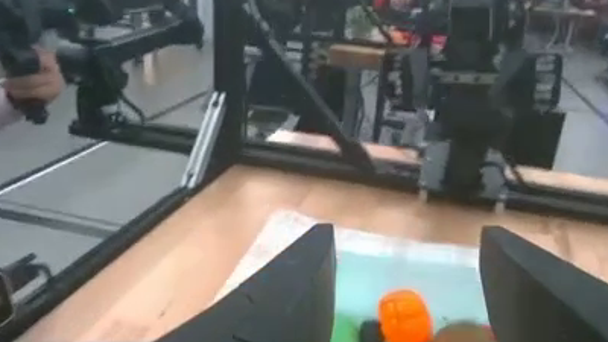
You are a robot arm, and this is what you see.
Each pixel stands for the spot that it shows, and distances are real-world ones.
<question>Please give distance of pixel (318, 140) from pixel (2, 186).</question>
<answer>About 2.336 meters, straight-line.</answer>
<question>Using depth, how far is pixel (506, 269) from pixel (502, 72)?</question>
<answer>Approximately 0.427 meters.</answer>
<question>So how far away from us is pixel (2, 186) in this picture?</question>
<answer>Approximately 2.612 meters.</answer>
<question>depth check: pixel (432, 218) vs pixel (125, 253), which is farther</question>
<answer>Pixel (432, 218) is the farther one.</answer>
